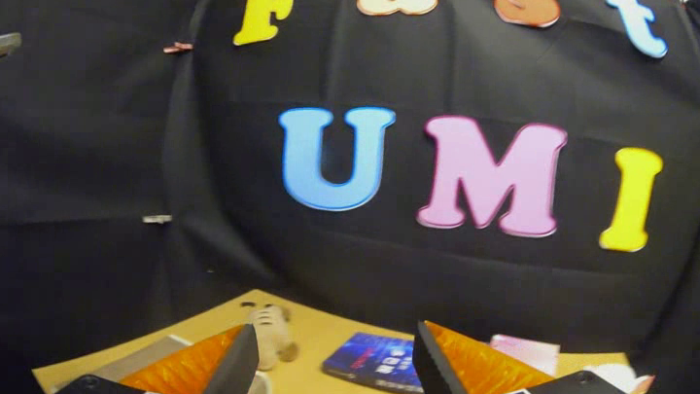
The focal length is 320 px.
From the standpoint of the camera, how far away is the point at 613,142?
602 millimetres

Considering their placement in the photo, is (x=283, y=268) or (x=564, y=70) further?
(x=283, y=268)

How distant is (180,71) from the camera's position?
3.799 feet

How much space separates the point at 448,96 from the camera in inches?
30.57

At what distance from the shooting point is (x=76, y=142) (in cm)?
79.4

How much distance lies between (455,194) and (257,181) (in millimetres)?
649

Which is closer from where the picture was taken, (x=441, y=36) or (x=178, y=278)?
(x=441, y=36)

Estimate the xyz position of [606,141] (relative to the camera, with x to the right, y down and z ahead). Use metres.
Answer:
(0.657, -0.164, 0.612)

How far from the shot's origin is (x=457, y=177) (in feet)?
2.58

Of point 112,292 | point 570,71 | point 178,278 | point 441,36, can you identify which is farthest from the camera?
point 178,278

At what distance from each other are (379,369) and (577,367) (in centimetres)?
49.2

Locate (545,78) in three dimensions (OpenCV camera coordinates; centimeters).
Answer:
(50.9, -35.2, 66.1)

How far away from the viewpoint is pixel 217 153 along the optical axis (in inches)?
44.62

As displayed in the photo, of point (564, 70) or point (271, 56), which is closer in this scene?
point (564, 70)

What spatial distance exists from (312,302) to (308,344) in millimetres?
319

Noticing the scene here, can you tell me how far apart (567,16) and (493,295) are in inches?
36.73

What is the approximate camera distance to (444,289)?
0.82m

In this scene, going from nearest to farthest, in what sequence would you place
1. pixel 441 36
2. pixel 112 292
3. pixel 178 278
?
pixel 441 36 < pixel 112 292 < pixel 178 278

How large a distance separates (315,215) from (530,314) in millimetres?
719

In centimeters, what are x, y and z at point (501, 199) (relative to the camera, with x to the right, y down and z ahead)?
(38.2, 0.8, 74.5)

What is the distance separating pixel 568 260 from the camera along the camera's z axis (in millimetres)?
675

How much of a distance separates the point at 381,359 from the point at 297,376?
0.606 feet

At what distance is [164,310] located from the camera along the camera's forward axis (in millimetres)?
1101
